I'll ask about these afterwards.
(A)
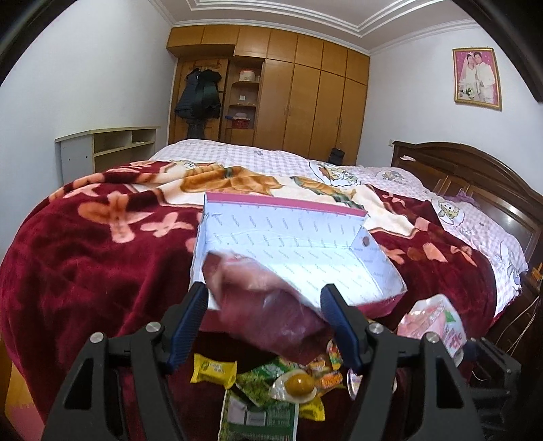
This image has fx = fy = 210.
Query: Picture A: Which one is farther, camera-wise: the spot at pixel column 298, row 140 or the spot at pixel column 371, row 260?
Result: spot at pixel column 298, row 140
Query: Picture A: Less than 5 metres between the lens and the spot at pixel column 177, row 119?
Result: yes
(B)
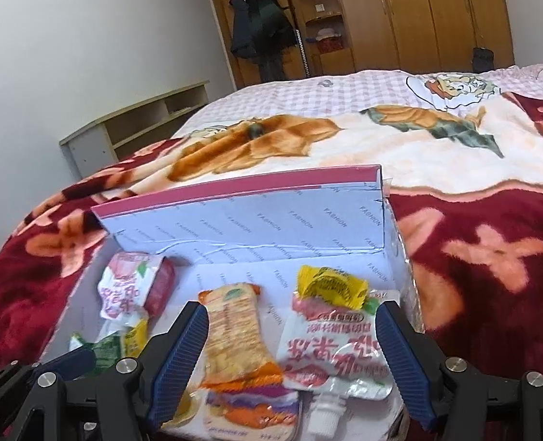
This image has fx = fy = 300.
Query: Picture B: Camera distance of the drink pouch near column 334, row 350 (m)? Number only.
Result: 0.15
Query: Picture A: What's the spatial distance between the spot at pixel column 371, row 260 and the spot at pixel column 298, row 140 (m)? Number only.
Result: 2.77
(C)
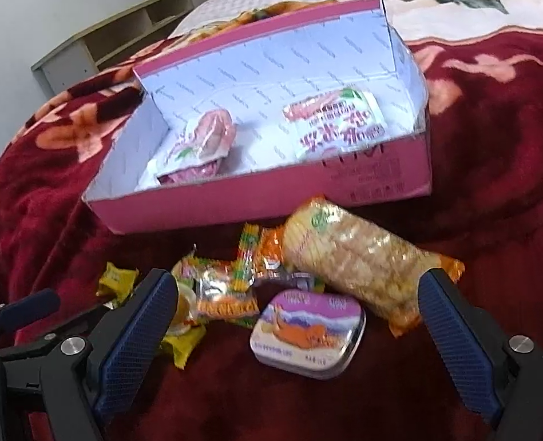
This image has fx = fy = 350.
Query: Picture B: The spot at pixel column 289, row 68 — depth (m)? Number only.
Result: 2.99
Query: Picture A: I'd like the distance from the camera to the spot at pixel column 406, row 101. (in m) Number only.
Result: 1.62
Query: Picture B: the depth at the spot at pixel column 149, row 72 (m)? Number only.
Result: 2.00
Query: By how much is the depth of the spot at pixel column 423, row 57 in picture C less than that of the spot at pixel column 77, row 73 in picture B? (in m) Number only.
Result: 1.06
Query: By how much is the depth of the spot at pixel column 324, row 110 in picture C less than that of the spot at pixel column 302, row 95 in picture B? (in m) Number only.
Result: 0.62
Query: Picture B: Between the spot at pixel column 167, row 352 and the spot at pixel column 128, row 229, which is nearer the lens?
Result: spot at pixel column 167, row 352
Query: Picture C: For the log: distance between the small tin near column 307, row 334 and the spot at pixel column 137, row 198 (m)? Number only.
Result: 0.16
